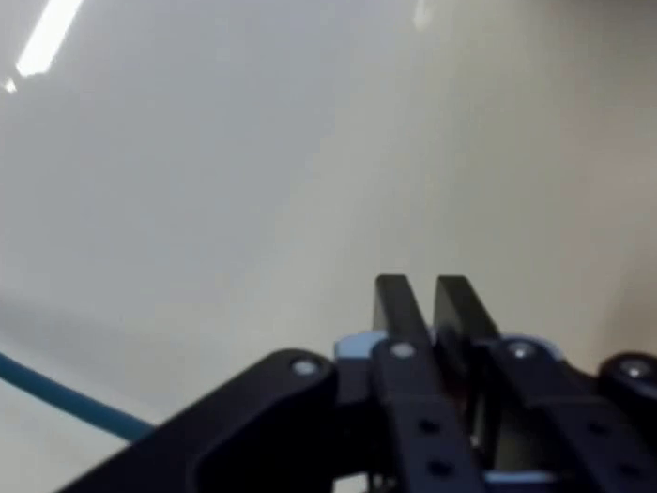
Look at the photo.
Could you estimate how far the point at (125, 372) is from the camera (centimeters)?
Somewhere near 31.3 centimeters.

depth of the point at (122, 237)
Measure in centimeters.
Its depth is about 32.1 centimeters.

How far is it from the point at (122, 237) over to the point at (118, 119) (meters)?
Somewhere around 0.057 meters.

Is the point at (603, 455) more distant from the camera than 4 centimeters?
yes

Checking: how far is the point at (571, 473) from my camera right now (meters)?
It's 0.092 meters away.

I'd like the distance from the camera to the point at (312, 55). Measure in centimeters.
33.5 centimeters or so.

